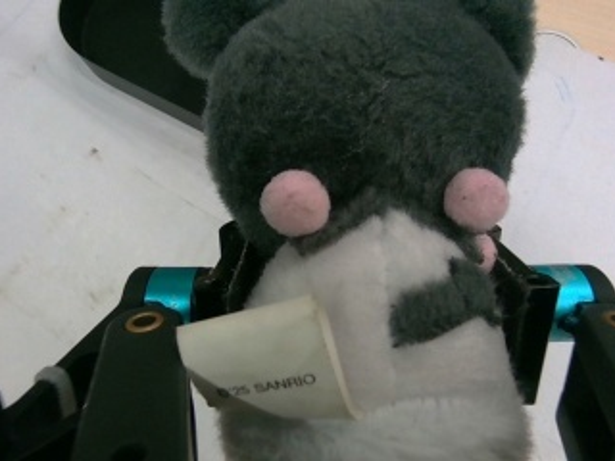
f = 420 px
From the camera, pixel column 73, row 81 is more distant than pixel column 373, row 256 by 28.6 centimeters.
Pixel column 527, row 325 lies at roughly 7.8 centimeters from the camera.
A string stretched from pixel column 425, row 440 to pixel column 73, row 81 would measure 39.2 centimeters.
